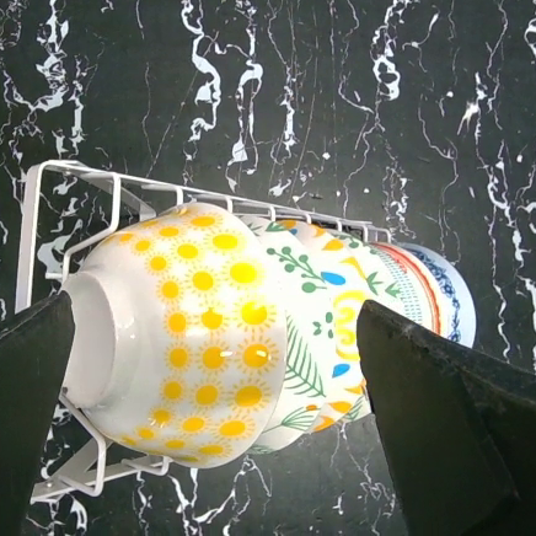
In image terms, is the yellow bowl at [176, 369] left of the end effector? Yes or no?
Yes

State whether the dish rack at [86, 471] appears left or right of the gripper.
Left

The yellow bowl at [176, 369] is how far from the camera? Round it.
Approximately 17 cm

